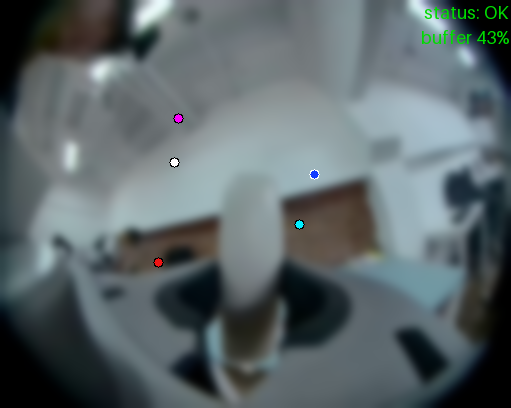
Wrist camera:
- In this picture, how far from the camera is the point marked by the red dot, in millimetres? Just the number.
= 1394
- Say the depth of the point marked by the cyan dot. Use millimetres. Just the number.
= 1002
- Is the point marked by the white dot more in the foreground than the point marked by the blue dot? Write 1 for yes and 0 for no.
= 0
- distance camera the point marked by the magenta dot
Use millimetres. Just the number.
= 1362
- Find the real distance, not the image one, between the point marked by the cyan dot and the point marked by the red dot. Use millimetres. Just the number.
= 1983
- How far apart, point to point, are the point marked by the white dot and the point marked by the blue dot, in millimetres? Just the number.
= 1768
